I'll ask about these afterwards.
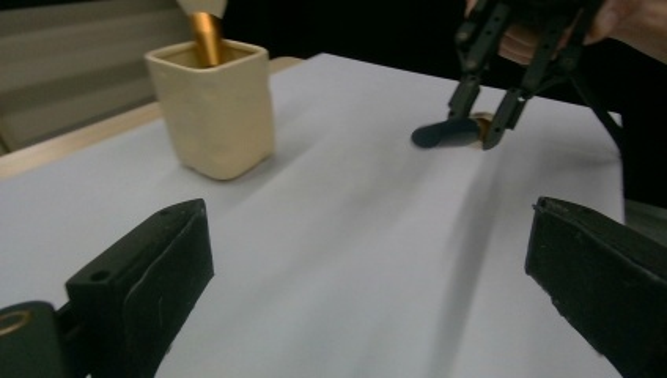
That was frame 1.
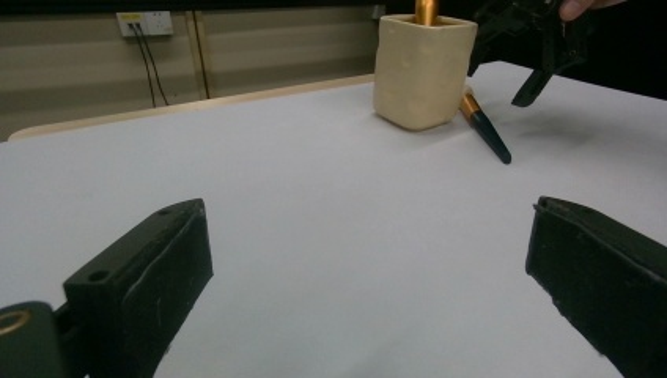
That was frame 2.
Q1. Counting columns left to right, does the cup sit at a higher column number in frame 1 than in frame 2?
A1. no

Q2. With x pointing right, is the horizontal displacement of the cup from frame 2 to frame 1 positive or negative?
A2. negative

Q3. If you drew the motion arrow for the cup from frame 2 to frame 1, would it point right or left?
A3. left

